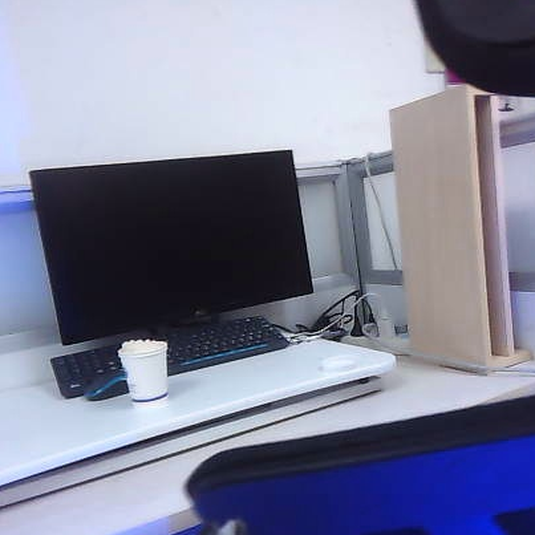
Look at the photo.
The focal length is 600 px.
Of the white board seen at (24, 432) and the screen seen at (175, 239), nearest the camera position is the white board.
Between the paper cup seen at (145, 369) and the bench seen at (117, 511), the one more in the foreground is the bench.
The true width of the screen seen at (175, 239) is 31.7 cm.
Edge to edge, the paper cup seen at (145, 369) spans 6.3 cm.
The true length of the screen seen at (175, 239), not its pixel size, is 53.4 cm.
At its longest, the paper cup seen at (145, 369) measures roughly 9.3 cm.
